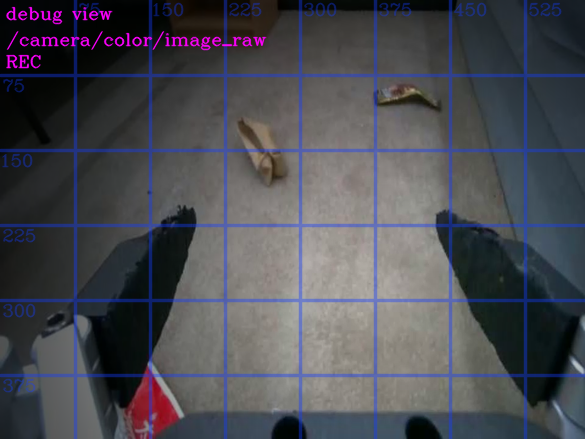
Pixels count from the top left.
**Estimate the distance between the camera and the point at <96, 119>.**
997 mm

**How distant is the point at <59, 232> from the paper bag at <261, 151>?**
499 mm

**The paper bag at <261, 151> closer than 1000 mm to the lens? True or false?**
true

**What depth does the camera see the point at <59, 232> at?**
690 mm

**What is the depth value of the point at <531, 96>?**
543 mm

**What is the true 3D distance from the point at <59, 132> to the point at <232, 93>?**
571 mm

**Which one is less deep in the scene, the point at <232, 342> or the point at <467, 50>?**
the point at <232, 342>

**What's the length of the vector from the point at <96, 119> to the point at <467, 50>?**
1292 mm

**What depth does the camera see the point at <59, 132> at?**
960 mm

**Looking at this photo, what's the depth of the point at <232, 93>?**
1043 mm

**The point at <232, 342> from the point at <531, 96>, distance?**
634 mm

